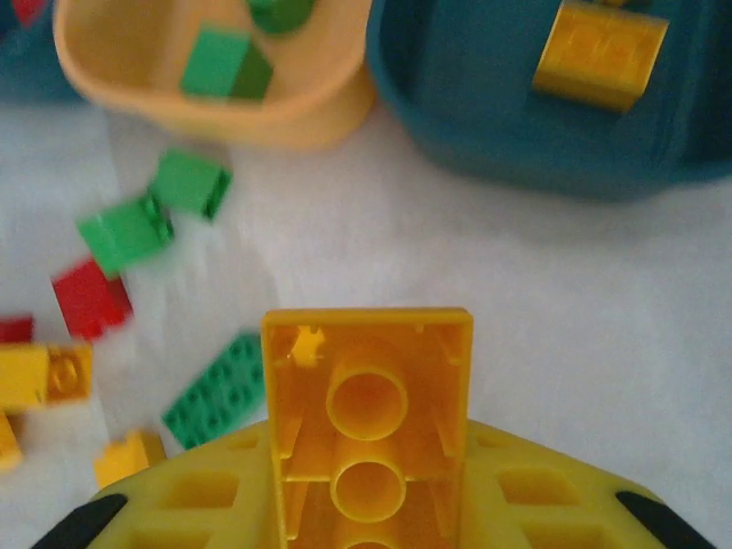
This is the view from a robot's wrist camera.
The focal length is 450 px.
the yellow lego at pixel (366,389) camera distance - 7 cm
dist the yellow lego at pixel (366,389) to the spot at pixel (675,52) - 25 cm
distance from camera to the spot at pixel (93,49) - 23 cm
